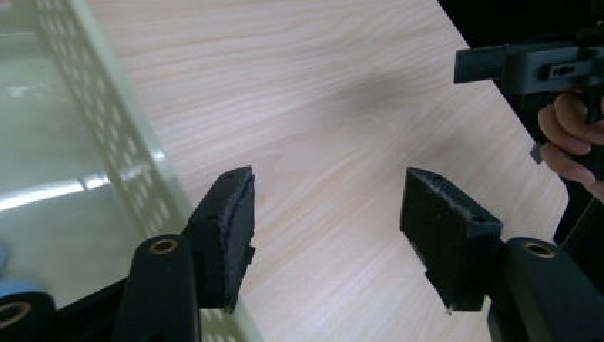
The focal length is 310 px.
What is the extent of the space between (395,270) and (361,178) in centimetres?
8.2

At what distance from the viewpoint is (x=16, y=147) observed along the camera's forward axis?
16.4 cm

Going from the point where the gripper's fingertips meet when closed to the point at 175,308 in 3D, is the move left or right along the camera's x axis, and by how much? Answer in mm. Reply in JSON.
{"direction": "left", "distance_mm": 31}

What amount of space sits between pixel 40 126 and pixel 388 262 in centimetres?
25.6

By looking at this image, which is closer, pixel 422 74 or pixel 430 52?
pixel 422 74

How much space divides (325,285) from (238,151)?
11.6 cm

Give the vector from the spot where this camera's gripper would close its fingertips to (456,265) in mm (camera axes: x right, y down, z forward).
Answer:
(25, 15, -42)

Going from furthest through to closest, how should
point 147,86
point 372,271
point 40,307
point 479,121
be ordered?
point 479,121, point 372,271, point 147,86, point 40,307

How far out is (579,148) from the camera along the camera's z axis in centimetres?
22.5

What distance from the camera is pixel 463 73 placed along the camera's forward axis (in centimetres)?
22.2

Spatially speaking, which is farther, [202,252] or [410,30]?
[410,30]

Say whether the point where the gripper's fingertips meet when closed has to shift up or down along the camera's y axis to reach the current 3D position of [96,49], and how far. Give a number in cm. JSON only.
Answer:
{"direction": "up", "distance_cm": 5.5}

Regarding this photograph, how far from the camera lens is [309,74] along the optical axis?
293 millimetres

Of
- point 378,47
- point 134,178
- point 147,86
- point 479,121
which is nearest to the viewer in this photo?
point 134,178

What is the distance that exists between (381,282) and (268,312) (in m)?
0.098

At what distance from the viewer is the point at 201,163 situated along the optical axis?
21.2 cm

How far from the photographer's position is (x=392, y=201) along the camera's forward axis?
285mm

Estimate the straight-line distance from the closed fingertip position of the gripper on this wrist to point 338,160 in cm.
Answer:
16.1

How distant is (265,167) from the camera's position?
0.235 meters

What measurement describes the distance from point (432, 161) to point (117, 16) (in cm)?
31.5

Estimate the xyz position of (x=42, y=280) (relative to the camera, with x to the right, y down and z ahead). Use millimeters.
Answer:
(-127, 54, 151)

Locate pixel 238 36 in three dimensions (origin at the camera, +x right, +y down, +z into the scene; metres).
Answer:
(-0.054, -0.117, 0.269)

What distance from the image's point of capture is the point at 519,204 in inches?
15.24

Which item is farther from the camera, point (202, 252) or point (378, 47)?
point (378, 47)

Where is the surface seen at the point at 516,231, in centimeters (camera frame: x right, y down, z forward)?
(25.6, 7.3, 36.2)

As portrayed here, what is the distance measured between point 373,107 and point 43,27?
0.268 metres

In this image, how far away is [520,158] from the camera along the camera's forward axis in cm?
43.5
